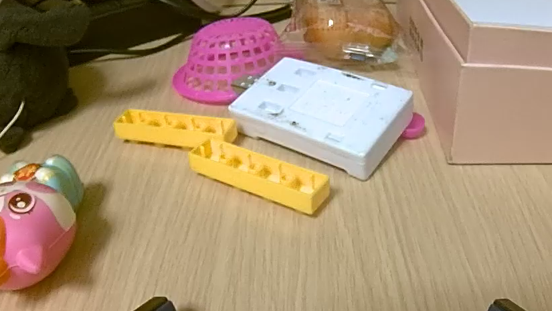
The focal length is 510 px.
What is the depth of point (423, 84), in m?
0.29
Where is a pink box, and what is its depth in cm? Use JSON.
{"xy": [526, 42], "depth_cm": 21.1}
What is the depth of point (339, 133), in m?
0.23
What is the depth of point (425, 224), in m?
0.20
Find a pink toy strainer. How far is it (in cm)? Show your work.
Pixel: (233, 48)
Edge pixels: (181, 95), (266, 21)
Apparent span = √((266 − 181)² + (95 − 21)²) = 113 px
True span ≈ 6.8 cm
Depth = focal length × true span ÷ apparent span = 510 × 6.8 ÷ 113 = 30.7 cm
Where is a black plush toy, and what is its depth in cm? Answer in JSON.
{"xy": [13, 57], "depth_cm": 22.6}
